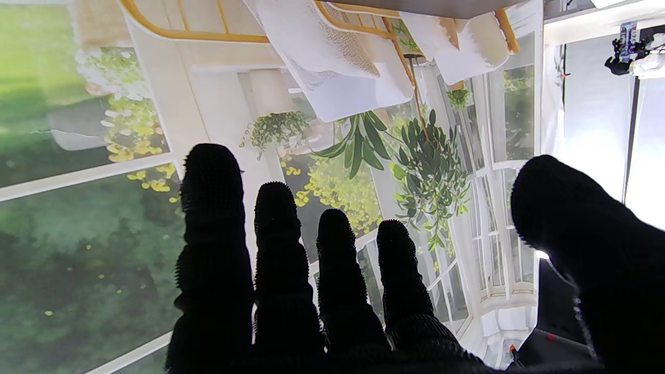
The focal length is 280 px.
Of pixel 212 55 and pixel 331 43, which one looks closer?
pixel 212 55

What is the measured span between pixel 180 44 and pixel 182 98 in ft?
0.237

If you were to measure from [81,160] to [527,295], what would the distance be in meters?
1.228

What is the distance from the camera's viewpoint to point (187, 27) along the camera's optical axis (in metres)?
0.376

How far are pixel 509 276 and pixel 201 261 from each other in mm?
1082

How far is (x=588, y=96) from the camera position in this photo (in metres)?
2.740

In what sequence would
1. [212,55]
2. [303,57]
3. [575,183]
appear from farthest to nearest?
[303,57]
[212,55]
[575,183]

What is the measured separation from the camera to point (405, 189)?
0.616m

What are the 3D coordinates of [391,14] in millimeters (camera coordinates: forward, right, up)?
(664, 123, 398)

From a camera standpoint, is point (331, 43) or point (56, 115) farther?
point (331, 43)

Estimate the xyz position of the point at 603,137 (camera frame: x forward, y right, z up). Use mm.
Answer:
(2660, 2506, 446)

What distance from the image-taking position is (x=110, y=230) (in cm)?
31.9

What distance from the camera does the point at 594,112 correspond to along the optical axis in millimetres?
2709

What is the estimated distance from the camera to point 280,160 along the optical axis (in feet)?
1.444

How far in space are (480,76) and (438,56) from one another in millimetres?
265

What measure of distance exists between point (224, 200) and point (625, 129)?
359.9 centimetres

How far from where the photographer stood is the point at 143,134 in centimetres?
34.3

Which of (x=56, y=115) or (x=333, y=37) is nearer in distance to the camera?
(x=56, y=115)

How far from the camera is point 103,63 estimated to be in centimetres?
32.3

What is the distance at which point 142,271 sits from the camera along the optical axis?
0.334m

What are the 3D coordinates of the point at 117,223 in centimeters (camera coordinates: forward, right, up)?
(32.3, -25.4, -4.4)

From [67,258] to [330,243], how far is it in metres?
0.343

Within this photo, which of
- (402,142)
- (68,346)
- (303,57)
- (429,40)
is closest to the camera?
(68,346)
